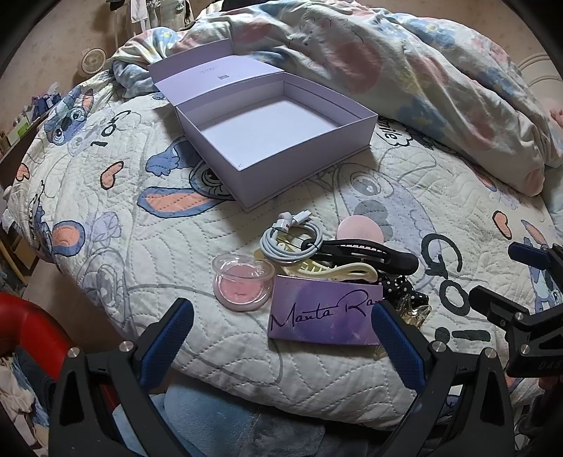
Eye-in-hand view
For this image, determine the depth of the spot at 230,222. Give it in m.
I'd say 0.229 metres.
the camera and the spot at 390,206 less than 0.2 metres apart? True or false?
false
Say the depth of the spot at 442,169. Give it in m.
Somewhere near 0.294 metres.
